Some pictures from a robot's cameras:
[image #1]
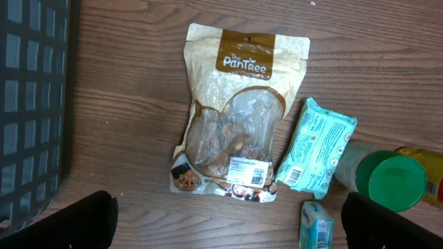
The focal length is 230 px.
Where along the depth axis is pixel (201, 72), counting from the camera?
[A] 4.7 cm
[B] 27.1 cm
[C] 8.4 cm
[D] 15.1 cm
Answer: B
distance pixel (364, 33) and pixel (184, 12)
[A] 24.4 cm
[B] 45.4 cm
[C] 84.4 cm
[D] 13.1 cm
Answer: A
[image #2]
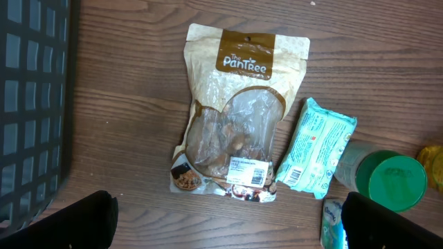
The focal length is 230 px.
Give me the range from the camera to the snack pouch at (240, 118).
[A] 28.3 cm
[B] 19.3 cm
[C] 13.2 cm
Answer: A
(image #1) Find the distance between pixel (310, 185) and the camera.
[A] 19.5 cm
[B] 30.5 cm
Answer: B
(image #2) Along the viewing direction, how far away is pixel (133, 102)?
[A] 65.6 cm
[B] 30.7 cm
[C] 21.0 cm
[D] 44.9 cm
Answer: B
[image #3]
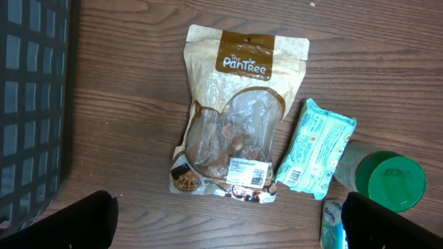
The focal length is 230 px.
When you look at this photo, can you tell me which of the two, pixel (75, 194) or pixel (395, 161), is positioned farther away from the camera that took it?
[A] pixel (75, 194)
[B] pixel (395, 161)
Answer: A
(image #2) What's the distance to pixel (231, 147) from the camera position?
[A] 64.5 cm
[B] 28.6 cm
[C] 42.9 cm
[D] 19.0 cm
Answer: B
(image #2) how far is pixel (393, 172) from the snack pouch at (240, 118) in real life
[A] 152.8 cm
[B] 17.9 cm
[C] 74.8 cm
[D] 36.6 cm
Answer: B
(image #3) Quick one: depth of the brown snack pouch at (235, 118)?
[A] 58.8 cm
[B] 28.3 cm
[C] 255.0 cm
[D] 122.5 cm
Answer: B
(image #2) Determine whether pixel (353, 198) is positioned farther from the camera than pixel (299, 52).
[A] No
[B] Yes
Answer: A
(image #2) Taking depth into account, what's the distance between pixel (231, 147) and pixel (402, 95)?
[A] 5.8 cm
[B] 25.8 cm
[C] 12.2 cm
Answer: B
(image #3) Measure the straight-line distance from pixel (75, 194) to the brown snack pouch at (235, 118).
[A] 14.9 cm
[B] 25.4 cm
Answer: B
